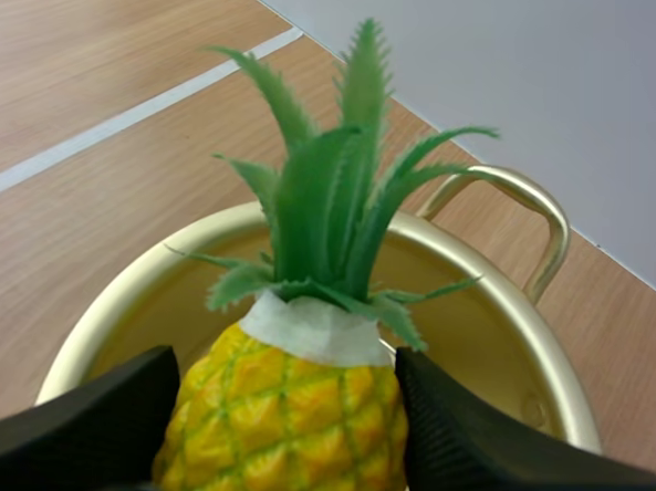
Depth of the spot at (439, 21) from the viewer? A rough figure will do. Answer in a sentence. That's 25 cm.
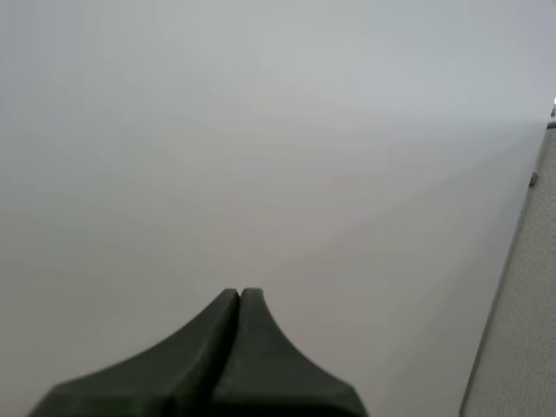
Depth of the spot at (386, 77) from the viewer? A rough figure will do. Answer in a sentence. That's 41 cm.
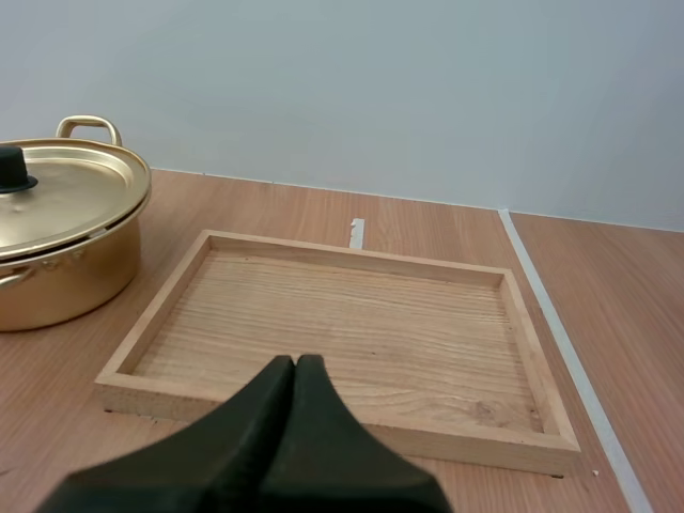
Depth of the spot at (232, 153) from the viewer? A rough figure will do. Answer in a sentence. That's 47 cm.
